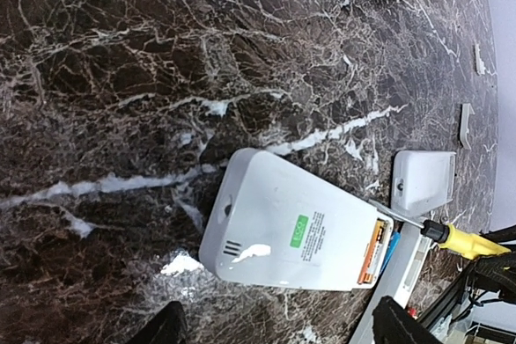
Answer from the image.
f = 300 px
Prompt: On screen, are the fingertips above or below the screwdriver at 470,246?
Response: Below.

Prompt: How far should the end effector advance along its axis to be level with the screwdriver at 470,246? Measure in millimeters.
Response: Roughly 81 mm.

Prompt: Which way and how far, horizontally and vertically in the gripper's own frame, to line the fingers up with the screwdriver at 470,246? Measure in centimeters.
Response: 14.3 cm right and 5.0 cm down.

